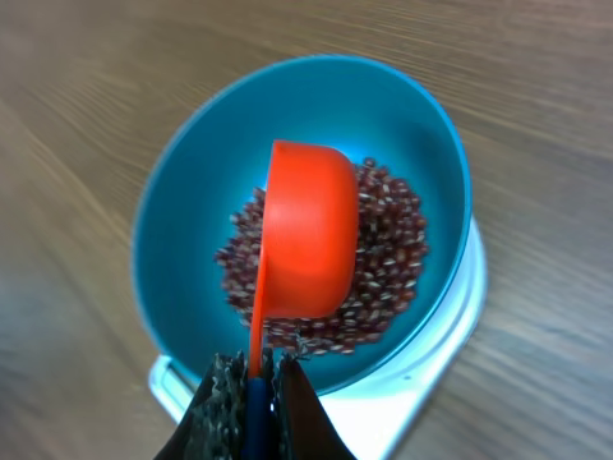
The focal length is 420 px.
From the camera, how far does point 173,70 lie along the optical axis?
0.42m

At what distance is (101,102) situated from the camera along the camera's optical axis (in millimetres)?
455

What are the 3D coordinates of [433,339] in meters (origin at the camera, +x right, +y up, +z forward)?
(0.061, -0.053, 0.208)

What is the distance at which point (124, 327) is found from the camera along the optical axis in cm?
32.7

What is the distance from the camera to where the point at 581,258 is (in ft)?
0.76

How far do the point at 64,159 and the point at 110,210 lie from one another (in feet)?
0.40

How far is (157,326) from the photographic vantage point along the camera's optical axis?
194 millimetres

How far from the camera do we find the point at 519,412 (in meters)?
0.22

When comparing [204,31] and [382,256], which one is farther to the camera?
[204,31]

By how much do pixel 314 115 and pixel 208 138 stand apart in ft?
0.20

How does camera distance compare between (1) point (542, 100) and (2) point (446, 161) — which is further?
(1) point (542, 100)

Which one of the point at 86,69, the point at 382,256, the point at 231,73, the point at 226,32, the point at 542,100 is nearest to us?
the point at 382,256

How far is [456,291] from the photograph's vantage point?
21.1cm

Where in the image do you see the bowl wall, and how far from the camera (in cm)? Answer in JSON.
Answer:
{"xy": [178, 210], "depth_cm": 23.5}

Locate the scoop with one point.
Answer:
(310,230)

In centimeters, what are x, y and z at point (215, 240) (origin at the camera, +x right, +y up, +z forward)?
(-5.7, -0.7, 25.3)

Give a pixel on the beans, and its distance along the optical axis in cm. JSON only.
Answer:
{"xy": [391, 256], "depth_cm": 21.4}

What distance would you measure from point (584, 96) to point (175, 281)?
0.26 meters

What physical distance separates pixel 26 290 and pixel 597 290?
460mm

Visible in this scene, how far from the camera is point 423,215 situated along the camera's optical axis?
21.7 cm
